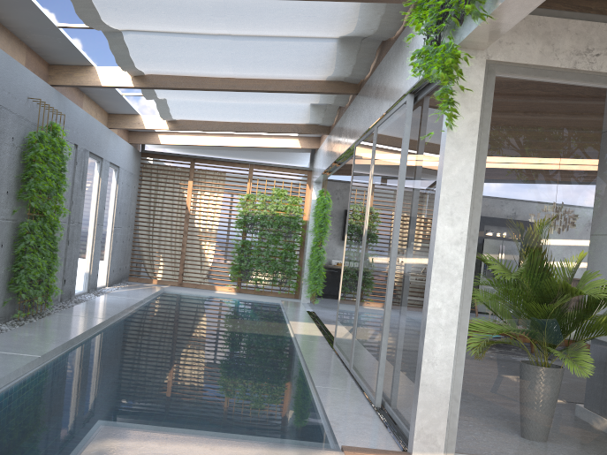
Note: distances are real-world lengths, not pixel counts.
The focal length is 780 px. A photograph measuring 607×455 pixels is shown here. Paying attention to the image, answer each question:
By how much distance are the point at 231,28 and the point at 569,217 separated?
3.98 metres

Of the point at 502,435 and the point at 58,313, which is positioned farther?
the point at 58,313

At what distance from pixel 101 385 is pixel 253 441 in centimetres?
188

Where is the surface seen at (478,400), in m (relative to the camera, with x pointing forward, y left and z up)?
(5.27, -1.17, -1.16)

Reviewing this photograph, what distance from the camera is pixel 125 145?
16224 mm

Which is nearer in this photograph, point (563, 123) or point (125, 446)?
point (125, 446)

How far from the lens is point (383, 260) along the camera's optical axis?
7.25 m

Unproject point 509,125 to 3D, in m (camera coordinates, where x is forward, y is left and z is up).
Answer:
(5.30, -1.36, 0.67)

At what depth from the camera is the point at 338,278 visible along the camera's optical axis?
65.1ft

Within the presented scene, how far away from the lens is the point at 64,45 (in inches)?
370

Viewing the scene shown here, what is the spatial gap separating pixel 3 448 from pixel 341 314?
19.1 feet

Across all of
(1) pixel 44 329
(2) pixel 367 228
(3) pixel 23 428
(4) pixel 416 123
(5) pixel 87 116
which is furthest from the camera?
(5) pixel 87 116

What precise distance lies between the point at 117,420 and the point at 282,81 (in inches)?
245

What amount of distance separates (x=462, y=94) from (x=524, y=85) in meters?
0.44

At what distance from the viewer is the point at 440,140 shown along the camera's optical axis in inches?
229

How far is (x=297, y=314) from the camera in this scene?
14.6 meters

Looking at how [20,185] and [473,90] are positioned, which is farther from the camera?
[20,185]

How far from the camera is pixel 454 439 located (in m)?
5.21

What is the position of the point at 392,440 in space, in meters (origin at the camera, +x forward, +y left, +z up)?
(5.68, -0.65, -1.54)

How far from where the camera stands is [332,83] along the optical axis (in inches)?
422

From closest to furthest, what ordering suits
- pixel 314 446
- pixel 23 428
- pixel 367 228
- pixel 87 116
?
pixel 23 428, pixel 314 446, pixel 367 228, pixel 87 116

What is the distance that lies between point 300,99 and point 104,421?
7332 millimetres

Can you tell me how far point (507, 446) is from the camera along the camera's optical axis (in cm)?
527
